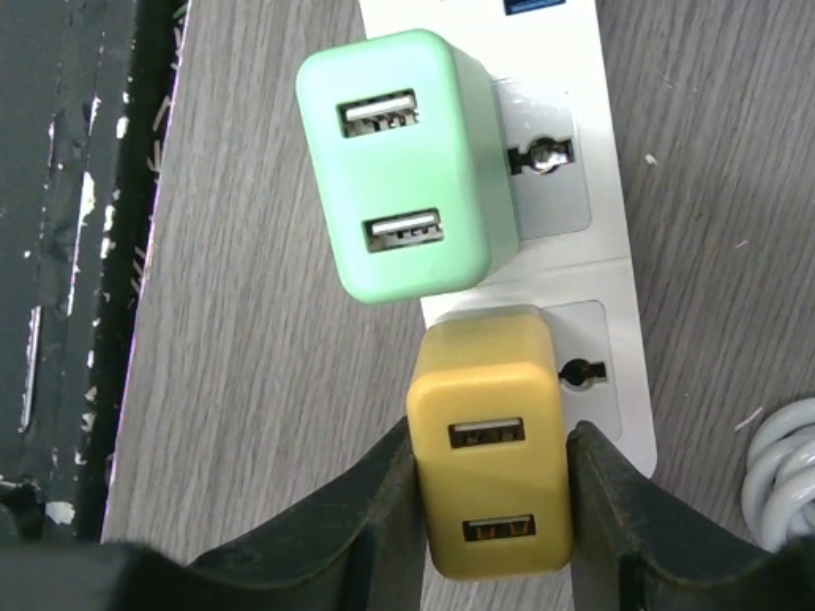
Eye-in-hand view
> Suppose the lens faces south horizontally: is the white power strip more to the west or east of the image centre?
West.
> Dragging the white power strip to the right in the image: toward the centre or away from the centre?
Away from the centre.
